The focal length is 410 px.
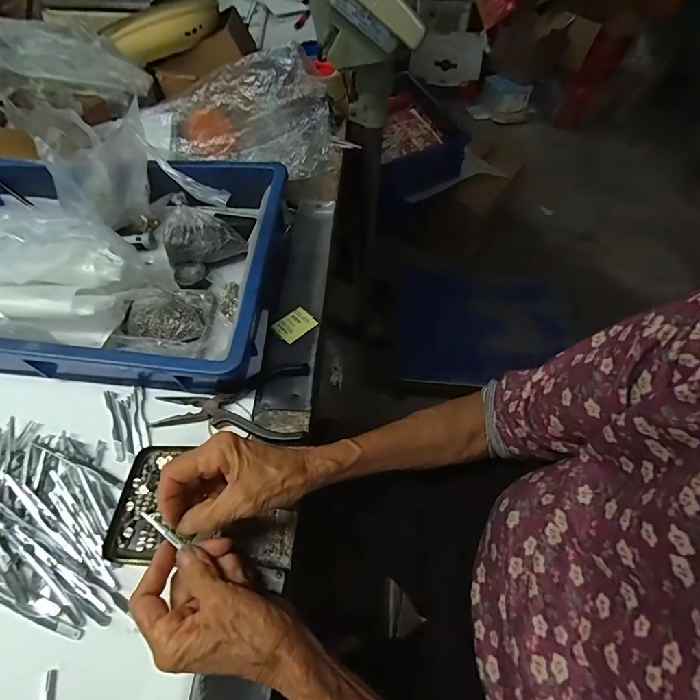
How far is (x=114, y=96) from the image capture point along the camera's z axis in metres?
0.726

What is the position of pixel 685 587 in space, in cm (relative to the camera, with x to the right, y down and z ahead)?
(16.7, 11.8, 20.7)

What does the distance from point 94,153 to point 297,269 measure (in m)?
0.272

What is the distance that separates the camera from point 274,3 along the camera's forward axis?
1205 mm

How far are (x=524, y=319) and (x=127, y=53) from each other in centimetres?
110.4

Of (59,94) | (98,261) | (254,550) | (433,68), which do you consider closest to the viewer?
(254,550)

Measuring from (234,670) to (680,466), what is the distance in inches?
11.12

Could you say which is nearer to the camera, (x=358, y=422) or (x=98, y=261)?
(x=98, y=261)

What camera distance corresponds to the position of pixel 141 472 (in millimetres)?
382

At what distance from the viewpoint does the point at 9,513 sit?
35.2cm

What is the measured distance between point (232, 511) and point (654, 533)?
0.251 metres

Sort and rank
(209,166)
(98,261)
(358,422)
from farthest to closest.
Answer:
(358,422) > (209,166) > (98,261)

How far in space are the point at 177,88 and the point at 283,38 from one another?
0.585 meters

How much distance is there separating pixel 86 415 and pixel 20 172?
0.396 meters

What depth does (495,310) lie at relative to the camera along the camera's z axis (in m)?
1.171

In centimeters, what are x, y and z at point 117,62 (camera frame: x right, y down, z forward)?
(-39.8, -49.5, 69.9)

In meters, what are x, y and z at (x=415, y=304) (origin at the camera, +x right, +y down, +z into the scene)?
(0.183, -0.128, 1.150)

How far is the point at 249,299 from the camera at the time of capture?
40.3 centimetres

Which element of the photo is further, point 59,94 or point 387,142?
point 387,142

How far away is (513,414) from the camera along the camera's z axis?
0.349 metres

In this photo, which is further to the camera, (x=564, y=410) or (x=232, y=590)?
(x=564, y=410)

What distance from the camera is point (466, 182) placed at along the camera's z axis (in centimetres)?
129.3

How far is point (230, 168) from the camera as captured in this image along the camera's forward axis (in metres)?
0.512
